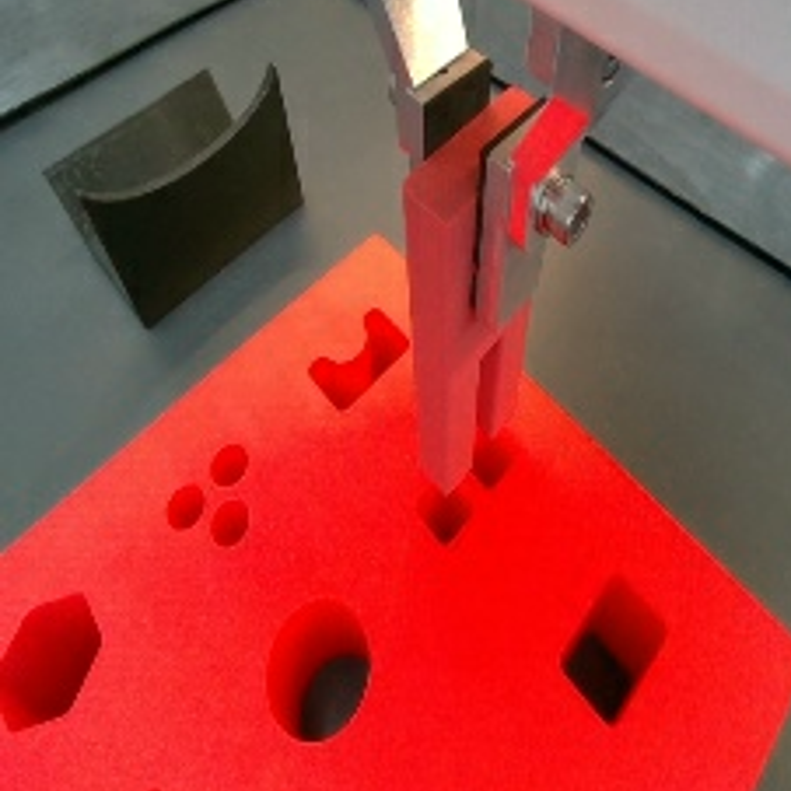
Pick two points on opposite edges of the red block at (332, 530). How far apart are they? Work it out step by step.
True size ≈ 24.8 cm
Edges: (33, 530), (680, 530)
Size in the image = 680 − 33 = 647 px
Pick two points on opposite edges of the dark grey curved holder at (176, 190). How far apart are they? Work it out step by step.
True size ≈ 10.5 cm
Edges: (150, 108), (239, 250)
Size in the image = √((239 − 150)² + (250 − 108)²) = 168 px
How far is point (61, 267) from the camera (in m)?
0.352
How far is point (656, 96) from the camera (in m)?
0.367
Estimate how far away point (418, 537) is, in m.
0.206
